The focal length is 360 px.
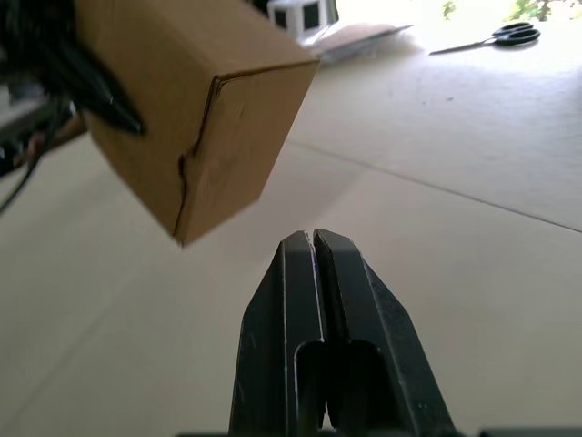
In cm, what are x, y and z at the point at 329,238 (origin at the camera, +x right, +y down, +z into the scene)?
(0.9, 0.5, 8.5)

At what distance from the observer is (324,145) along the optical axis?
0.386 metres

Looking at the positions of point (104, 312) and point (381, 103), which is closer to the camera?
point (104, 312)

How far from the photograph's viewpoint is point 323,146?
38.5 centimetres

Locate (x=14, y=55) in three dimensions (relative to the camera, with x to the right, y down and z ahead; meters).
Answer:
(-0.139, -0.081, 0.175)

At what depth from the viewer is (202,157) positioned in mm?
149

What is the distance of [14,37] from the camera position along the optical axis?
0.171m

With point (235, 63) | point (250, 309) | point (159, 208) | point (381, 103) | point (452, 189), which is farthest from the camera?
point (381, 103)

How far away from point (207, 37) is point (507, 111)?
12.14 inches

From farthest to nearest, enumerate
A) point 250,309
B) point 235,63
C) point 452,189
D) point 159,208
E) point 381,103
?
1. point 381,103
2. point 452,189
3. point 159,208
4. point 235,63
5. point 250,309

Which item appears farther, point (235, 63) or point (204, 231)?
point (204, 231)

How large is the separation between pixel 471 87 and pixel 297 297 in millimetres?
412

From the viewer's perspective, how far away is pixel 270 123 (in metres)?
0.171

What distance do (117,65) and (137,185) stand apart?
6.1 centimetres

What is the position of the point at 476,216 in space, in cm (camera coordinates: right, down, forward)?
(13.0, -0.1, 24.8)

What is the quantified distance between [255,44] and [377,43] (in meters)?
0.496

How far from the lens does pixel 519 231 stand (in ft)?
0.736

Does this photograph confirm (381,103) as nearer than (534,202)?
No

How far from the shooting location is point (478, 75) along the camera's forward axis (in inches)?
16.09

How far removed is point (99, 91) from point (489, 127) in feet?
1.030

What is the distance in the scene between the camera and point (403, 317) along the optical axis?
6.6 centimetres

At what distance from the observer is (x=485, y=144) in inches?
11.94
